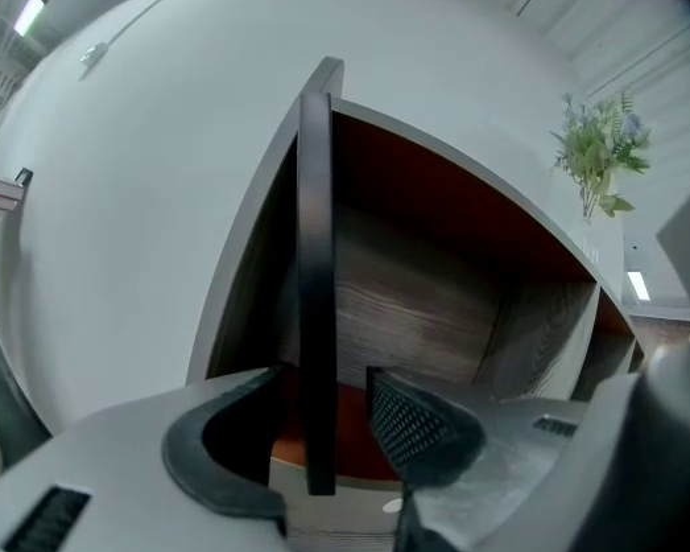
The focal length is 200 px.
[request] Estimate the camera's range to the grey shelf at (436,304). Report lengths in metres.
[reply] 0.24 m
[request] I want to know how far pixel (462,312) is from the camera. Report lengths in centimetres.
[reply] 25 cm
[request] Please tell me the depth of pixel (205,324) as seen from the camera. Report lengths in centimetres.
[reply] 9 cm
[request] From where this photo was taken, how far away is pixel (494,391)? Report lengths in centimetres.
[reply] 21 cm
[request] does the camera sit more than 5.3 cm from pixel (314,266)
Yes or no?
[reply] yes
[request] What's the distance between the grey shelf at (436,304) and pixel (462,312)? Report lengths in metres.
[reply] 0.04 m
